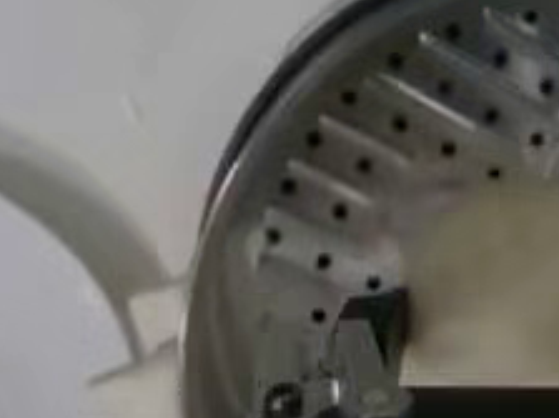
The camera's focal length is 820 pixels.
Input: Need depth of the point at x=256, y=143 from the camera.
Output: Around 0.326 m.
Input: Is the point at x=51, y=143 in excess of 0.9 m from the lens? True or false?
Output: False.
Input: What distance separates the point at x=226, y=73 from the camera?
Output: Around 0.489 m.
Input: For the log: distance between the point at x=206, y=86 and the point at x=124, y=306?
Output: Around 0.139 m.
Input: Camera distance of the point at x=124, y=306?
Output: Around 0.527 m.
Input: What's the z-distance of the point at x=206, y=86 from the camera?
Output: Around 0.491 m.
Input: please estimate depth for the point at x=201, y=8
Output: Around 0.478 m.
Input: Estimate, in the real 3D scene, the distance from the point at x=226, y=73 to the point at x=201, y=8.
Output: Around 0.039 m.
